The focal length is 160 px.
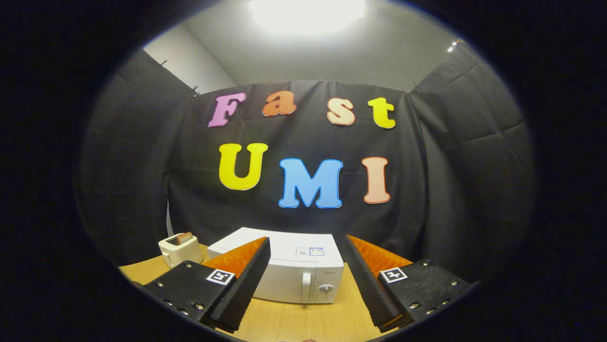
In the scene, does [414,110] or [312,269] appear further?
[414,110]

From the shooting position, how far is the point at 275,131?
876 millimetres

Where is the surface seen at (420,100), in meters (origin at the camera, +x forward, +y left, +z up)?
(0.764, -0.808, 0.634)

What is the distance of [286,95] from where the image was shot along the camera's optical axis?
929 millimetres

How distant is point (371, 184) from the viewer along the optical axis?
0.805 meters

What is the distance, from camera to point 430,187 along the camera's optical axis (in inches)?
25.86

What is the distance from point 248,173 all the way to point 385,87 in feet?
4.170

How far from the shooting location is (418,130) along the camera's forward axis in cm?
78.2

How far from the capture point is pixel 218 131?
2.883 ft

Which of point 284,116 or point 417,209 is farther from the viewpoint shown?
point 284,116

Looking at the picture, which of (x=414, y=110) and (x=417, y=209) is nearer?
(x=417, y=209)

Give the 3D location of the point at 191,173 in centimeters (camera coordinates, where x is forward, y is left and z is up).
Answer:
(81.2, 77.2, 2.2)

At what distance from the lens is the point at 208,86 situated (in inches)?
56.06

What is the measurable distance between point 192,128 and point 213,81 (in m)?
1.379

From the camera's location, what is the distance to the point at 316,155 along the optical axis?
844 millimetres

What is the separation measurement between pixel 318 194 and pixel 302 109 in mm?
609

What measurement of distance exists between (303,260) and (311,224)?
42.6 cm
